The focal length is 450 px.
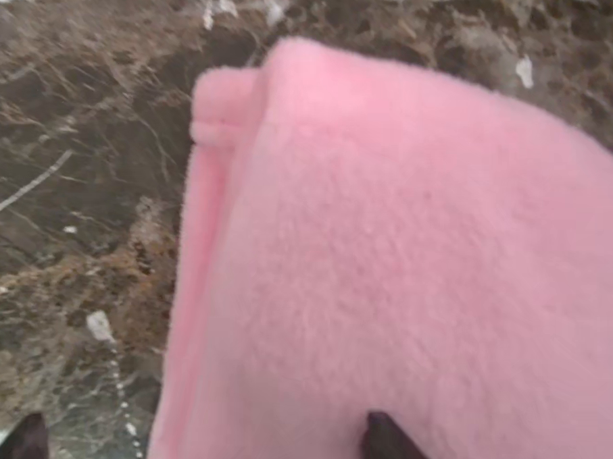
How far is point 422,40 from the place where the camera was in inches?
7.58

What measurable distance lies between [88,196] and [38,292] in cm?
3.6

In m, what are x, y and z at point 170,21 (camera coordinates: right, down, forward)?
(-0.053, -0.076, 0.165)

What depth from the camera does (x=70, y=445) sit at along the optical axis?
147 mm

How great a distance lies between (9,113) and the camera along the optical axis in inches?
5.75

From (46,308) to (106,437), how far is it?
0.046m

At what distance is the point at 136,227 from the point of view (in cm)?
15.7

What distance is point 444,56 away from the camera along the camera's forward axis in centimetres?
19.5

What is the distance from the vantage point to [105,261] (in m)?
0.153

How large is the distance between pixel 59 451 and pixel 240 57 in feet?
0.485

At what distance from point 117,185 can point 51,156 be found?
27 millimetres

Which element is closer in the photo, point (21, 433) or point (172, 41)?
point (21, 433)

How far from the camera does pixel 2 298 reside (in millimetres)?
143

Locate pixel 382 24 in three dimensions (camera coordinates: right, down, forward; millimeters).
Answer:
(29, -78, 188)

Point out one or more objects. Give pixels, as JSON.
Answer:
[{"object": "pink blanket", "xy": [473, 302]}]

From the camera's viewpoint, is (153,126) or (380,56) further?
(380,56)

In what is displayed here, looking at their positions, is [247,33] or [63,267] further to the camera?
[247,33]

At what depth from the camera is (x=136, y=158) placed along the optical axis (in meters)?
0.158
